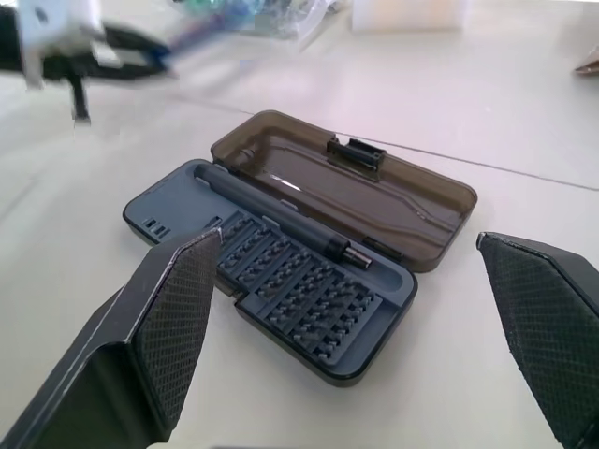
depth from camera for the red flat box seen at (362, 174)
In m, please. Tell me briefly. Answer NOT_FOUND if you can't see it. NOT_FOUND
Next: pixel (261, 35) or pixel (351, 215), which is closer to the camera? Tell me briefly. Should be pixel (351, 215).
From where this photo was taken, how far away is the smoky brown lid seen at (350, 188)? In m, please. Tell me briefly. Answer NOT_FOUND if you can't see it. Its depth is about 0.284m.
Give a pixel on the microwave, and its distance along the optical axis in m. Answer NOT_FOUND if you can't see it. NOT_FOUND
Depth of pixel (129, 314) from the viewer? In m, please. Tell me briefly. 0.061m, roughly.
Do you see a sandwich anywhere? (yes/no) no
